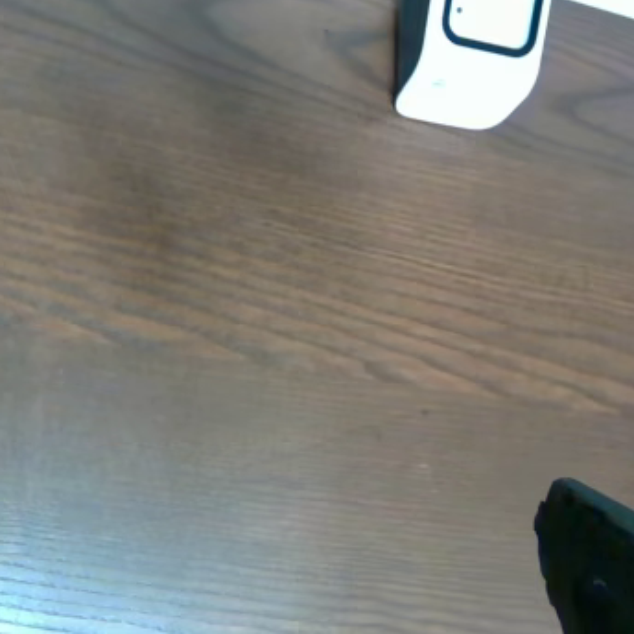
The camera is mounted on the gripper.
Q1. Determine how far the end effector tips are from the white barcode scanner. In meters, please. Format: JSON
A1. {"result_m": 0.412}

